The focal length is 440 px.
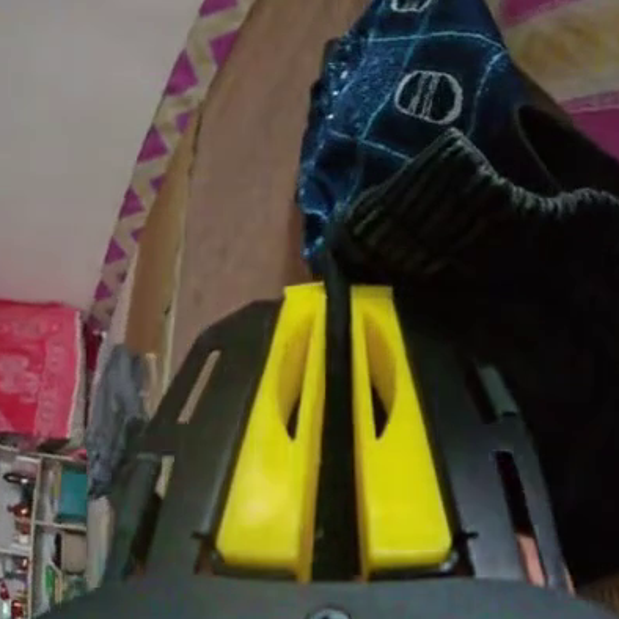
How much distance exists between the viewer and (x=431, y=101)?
0.412 m

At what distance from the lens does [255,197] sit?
0.980 metres

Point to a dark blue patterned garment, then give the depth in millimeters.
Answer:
(402,93), 453 millimeters

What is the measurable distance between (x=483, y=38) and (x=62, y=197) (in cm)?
278.5

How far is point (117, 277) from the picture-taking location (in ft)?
10.193

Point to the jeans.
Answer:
(604, 305)

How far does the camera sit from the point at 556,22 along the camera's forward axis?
338 millimetres

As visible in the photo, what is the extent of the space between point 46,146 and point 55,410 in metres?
1.863

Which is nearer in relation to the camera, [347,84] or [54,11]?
[347,84]

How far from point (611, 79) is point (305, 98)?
0.694m

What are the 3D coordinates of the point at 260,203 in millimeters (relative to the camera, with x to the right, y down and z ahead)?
(-110, -231, 951)

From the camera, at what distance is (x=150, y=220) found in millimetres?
2447

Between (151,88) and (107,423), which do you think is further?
(151,88)

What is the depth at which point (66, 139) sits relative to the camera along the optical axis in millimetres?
2198

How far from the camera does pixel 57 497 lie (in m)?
3.005

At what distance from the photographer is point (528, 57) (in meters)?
0.366

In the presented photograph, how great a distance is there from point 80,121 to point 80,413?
207.9 centimetres

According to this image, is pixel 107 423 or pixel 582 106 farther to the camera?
pixel 107 423

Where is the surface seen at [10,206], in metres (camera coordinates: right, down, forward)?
(-1.958, -0.640, 2.479)
